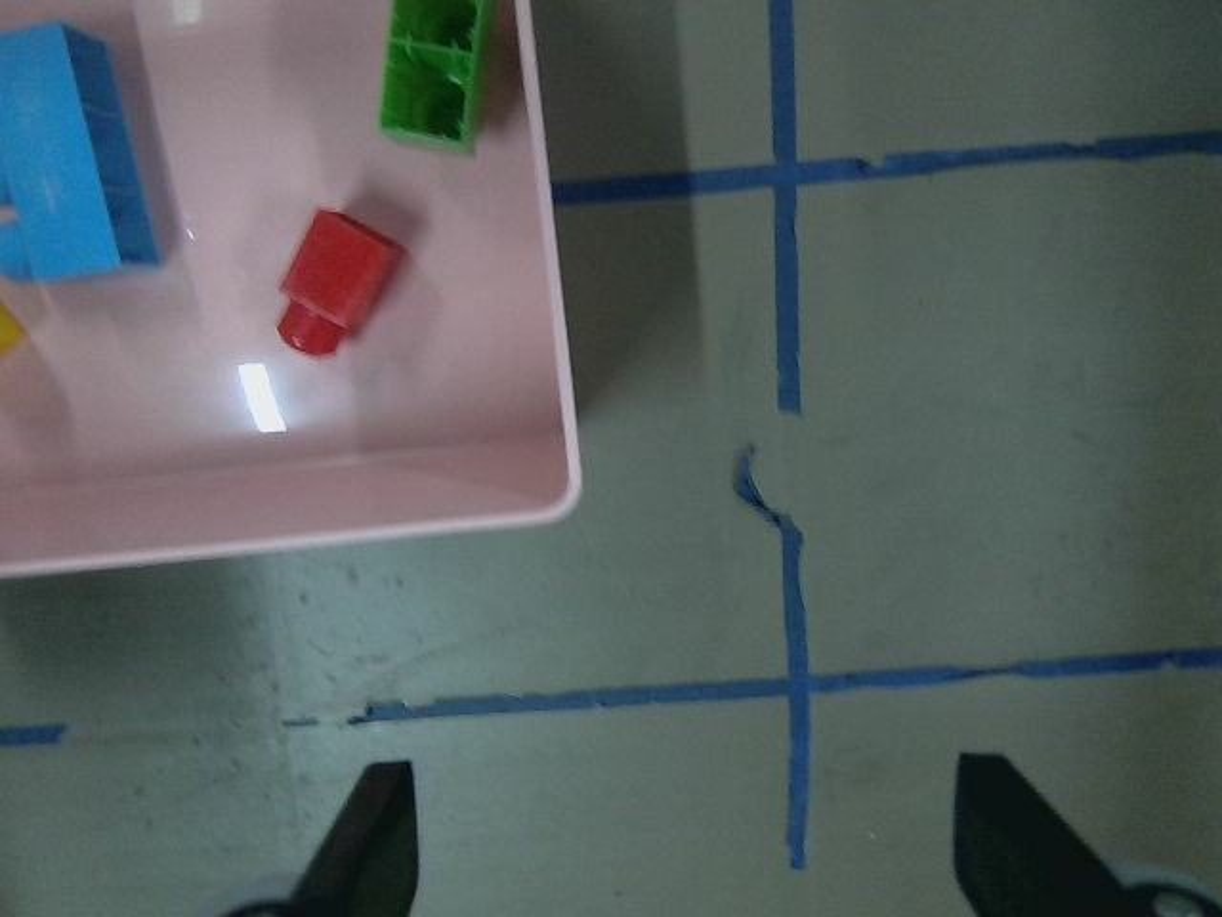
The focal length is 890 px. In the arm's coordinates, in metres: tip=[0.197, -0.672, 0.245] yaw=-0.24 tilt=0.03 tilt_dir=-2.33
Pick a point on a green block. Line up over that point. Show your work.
Green block: pixel (440, 37)
Going straight down, the gripper lands at: (650, 508)
Error right in the image ~ -0.078 m
Error up in the image ~ 0.196 m
Image right, in the arm's axes = (cos(yaw), sin(yaw)) = (cos(-0.24), sin(-0.24)) = (0.971, -0.238)
Image up, in the arm's axes = (-sin(yaw), cos(yaw)) = (0.238, 0.971)
Move = error right * image right + error up * image up = -0.078 * (0.971, -0.238) + 0.196 * (0.238, 0.971) = (-0.029, 0.209) m
Target = tip + move = (0.197, -0.672) + (-0.029, 0.209) = (0.168, -0.463) m
Length of the move = sqrt((-0.029)**2 + 0.209**2) = 0.211 m
Lined up before moving (within 0.02 m)? 0.211 >= 0.02, so no
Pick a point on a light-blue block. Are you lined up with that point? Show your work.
Light-blue block: pixel (69, 180)
Going straight down, the gripper lands at: (650, 508)
Error right in the image ~ -0.225 m
Error up in the image ~ 0.146 m
Image right, in the arm's axes = (cos(yaw), sin(yaw)) = (cos(-0.24), sin(-0.24)) = (0.971, -0.238)
Image up, in the arm's axes = (-sin(yaw), cos(yaw)) = (0.238, 0.971)
Move = error right * image right + error up * image up = -0.225 * (0.971, -0.238) + 0.146 * (0.238, 0.971) = (-0.184, 0.195) m
Target = tip + move = (0.197, -0.672) + (-0.184, 0.195) = (0.013, -0.477) m
Length of the move = sqrt((-0.184)**2 + 0.195**2) = 0.268 m
Lined up (within 0.02 m)? 0.268 >= 0.02, so no
